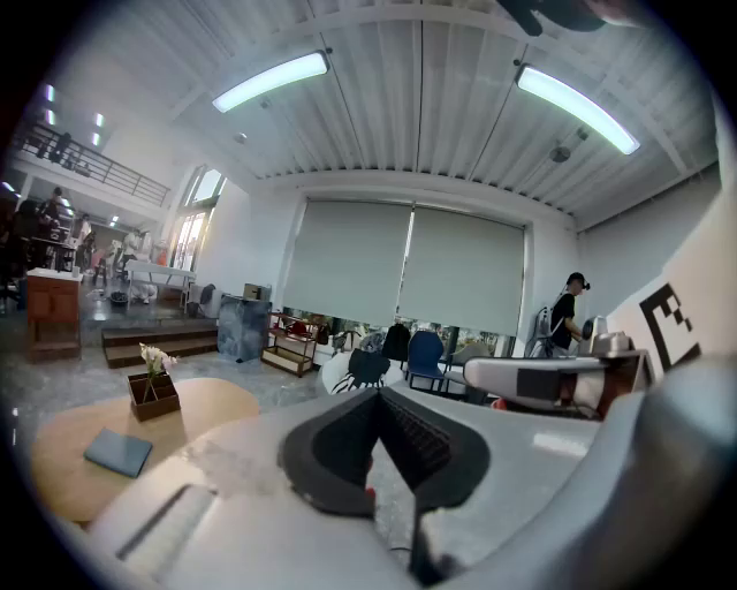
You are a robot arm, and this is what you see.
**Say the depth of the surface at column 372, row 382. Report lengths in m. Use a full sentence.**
From where the picture was taken, the surface at column 372, row 382 is about 1.694 m away.

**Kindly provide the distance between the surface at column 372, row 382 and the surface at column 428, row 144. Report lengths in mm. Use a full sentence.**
Going straight from the surface at column 372, row 382 to the surface at column 428, row 144 covers 2696 mm.

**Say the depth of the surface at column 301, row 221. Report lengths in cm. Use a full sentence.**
The z-distance from the camera to the surface at column 301, row 221 is 248.6 cm.

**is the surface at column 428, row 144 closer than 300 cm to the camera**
yes

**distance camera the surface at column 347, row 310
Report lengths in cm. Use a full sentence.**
From the viewpoint of this photo, the surface at column 347, row 310 is 233.8 cm away.

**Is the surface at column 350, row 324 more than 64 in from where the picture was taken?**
yes

